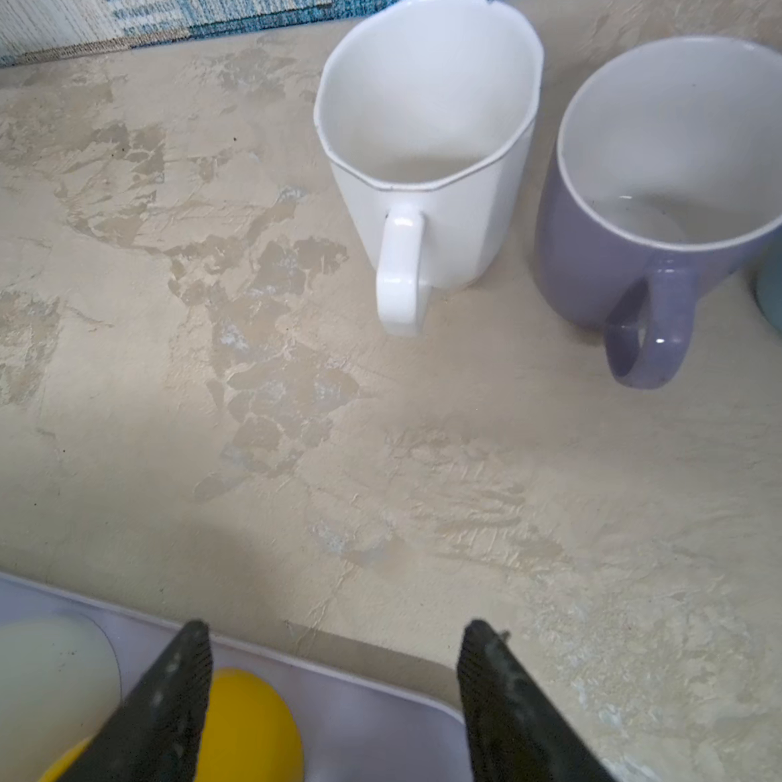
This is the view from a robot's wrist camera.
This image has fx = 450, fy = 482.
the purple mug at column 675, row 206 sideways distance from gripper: 18.4 centimetres right
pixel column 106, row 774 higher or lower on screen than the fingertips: lower
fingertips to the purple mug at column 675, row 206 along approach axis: 19.3 centimetres
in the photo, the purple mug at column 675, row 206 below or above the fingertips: above
